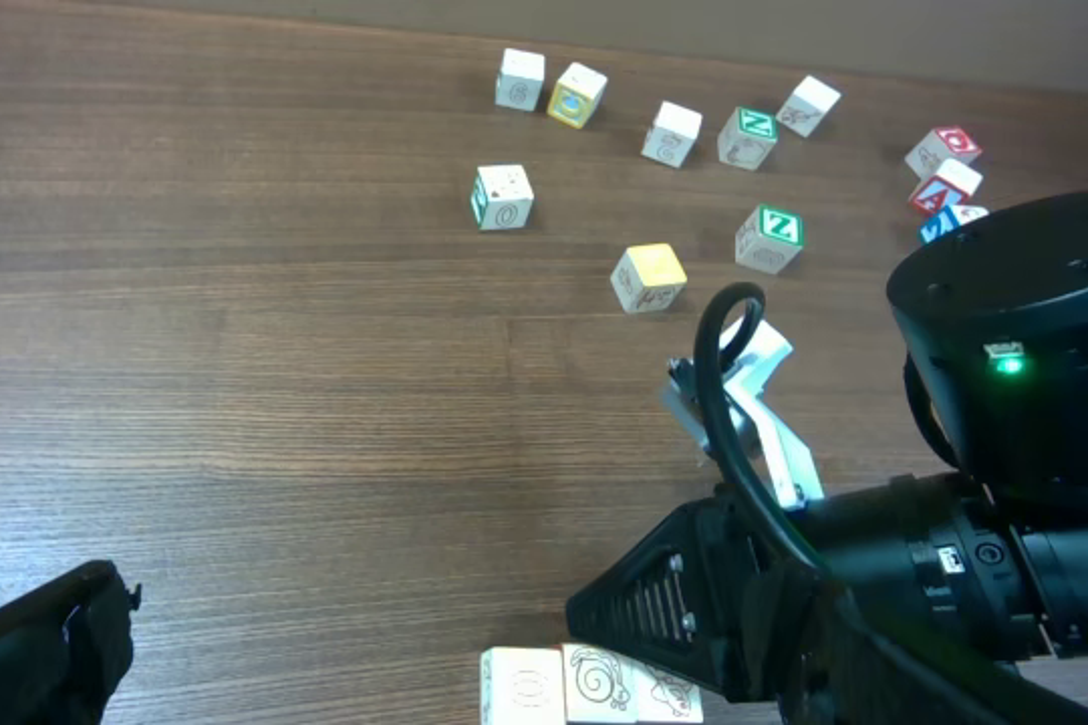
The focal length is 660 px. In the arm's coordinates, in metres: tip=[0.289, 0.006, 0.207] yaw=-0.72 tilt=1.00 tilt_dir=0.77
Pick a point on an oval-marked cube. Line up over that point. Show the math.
Oval-marked cube: pixel (770, 234)
Going straight down, the gripper lands at: (379, 699)
Error right in the picture ≈ 0.235 m
Error up in the picture ≈ 0.274 m
Picture right, in the arm's axes = (cos(yaw), sin(yaw)) = (cos(-0.72), sin(-0.72)) = (0.752, -0.659)
Picture up, in the arm's axes = (-sin(yaw), cos(yaw)) = (0.659, 0.752)
Move = error right × picture right + error up × picture up = 0.235 × (0.752, -0.659) + 0.274 × (0.659, 0.752) = (0.357, 0.051) m
Goal = tip + move = (0.289, 0.006) + (0.357, 0.051) = (0.646, 0.057) m
Distance to move = √(0.357² + 0.051²) = 0.361 m
Lined up already (within 0.02 m)? 0.361 ≥ 0.02, so no
